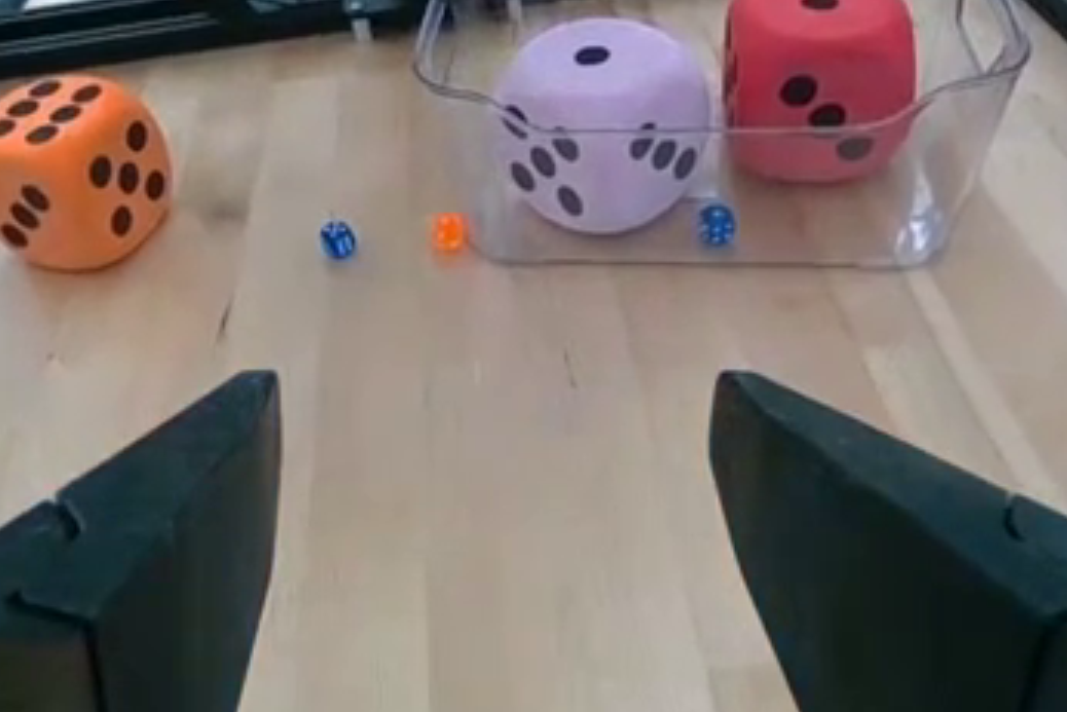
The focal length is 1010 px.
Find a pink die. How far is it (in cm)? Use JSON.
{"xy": [599, 75], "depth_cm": 47.1}
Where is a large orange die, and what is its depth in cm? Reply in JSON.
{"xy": [66, 143], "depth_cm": 50.6}
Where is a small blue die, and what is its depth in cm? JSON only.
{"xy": [340, 245], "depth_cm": 52.7}
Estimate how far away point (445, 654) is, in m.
0.355
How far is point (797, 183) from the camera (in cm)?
46.6
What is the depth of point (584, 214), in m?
0.491
